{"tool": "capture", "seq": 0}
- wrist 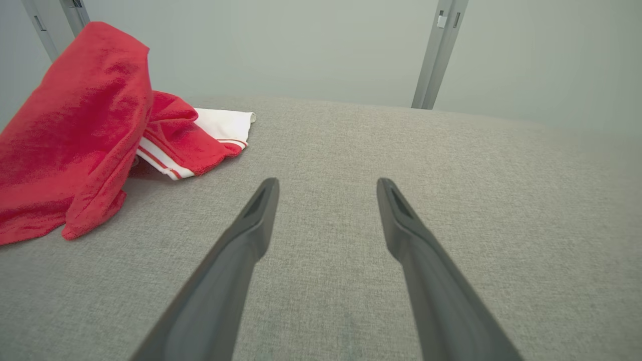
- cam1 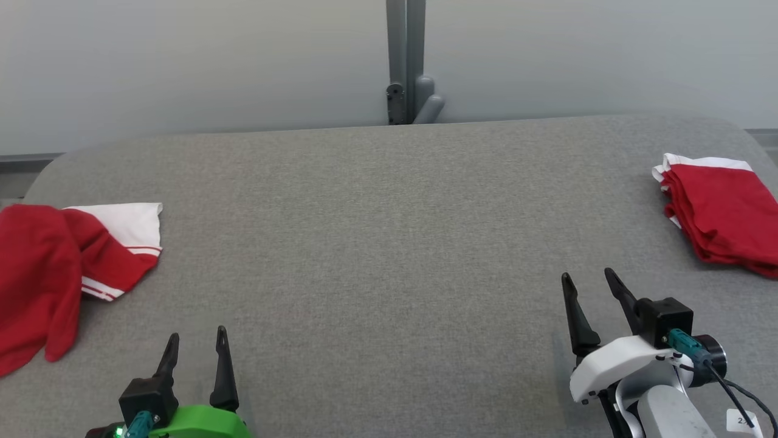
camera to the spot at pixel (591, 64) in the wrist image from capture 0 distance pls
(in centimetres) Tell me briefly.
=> Around 61.8 cm.
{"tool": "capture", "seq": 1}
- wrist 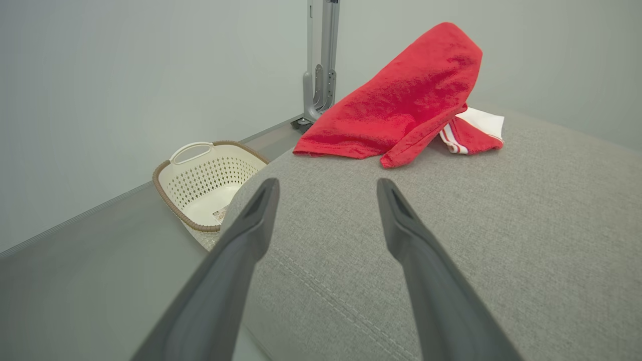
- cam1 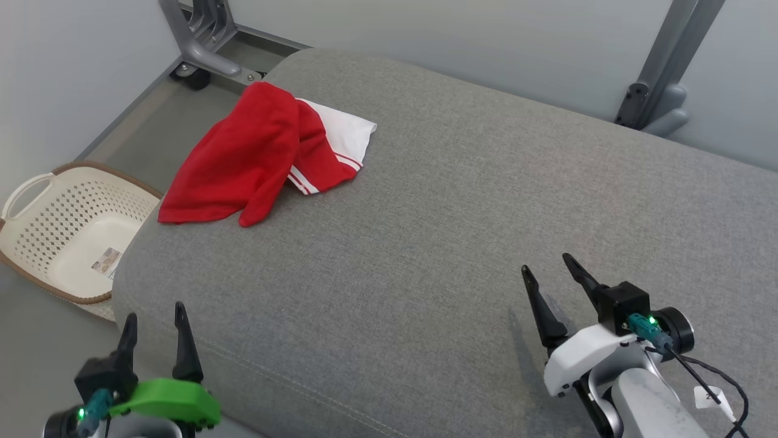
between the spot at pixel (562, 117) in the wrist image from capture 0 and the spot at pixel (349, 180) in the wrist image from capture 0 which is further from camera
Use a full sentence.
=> The spot at pixel (562, 117) in the wrist image from capture 0 is the more distant one.
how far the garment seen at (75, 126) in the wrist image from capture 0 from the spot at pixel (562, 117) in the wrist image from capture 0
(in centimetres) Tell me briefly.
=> ~108.3 cm
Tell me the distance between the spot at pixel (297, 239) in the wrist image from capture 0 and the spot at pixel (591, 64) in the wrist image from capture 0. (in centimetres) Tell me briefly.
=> Somewhere around 93.0 cm.
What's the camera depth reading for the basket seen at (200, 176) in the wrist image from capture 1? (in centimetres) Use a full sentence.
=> The camera is 71.7 cm from the basket seen at (200, 176) in the wrist image from capture 1.
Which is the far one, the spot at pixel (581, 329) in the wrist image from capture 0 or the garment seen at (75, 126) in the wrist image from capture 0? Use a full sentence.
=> The garment seen at (75, 126) in the wrist image from capture 0 lies farther out.
